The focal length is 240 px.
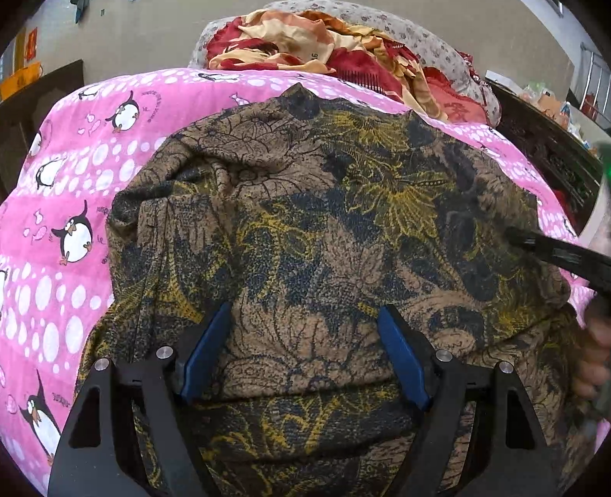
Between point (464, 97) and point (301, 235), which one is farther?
point (464, 97)

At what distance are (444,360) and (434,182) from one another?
0.528ft

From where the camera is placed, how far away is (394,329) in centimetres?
9.1

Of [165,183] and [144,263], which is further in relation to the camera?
[165,183]

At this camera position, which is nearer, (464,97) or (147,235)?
(147,235)

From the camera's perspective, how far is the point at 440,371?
64mm

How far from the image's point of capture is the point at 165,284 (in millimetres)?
105

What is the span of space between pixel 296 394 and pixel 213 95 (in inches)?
9.52

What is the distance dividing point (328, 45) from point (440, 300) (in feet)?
2.267

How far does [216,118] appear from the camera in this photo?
0.171 meters

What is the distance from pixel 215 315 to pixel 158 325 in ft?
0.109

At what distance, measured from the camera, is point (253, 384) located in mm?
86

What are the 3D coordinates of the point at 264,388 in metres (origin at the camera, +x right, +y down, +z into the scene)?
(-0.017, 0.057, 0.085)

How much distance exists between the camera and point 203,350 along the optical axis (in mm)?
75

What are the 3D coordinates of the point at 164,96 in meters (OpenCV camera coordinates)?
(-0.139, -0.151, 0.170)

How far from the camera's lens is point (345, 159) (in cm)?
17.2

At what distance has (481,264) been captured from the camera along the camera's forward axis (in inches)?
5.70
